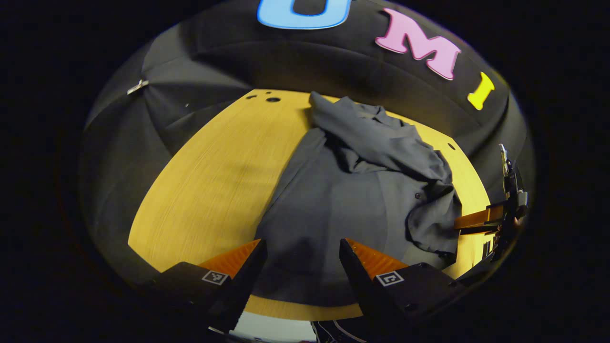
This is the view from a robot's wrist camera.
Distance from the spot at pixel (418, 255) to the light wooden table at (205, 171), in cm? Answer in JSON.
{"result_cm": 43.0}

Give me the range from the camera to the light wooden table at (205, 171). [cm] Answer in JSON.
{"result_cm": 25.5}

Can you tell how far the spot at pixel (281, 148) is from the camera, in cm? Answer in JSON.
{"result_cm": 31.8}

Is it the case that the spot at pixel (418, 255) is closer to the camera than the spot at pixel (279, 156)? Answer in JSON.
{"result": true}

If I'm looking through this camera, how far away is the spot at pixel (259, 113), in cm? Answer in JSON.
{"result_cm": 43.0}

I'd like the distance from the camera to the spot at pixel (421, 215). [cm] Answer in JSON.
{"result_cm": 19.7}

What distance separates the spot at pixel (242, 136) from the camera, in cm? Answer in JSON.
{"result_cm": 33.9}

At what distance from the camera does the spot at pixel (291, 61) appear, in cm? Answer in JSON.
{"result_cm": 40.5}

